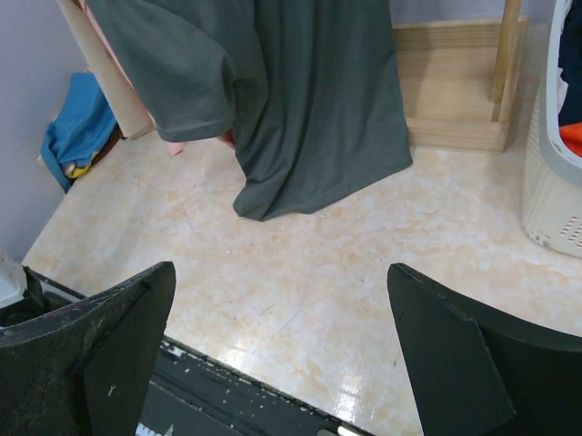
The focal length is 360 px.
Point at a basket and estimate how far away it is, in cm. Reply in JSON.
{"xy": [552, 183], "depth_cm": 34.5}
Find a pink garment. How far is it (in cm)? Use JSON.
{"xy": [175, 149], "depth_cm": 77.3}
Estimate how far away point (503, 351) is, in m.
0.07
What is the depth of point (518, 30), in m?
0.56
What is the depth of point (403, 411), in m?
0.42
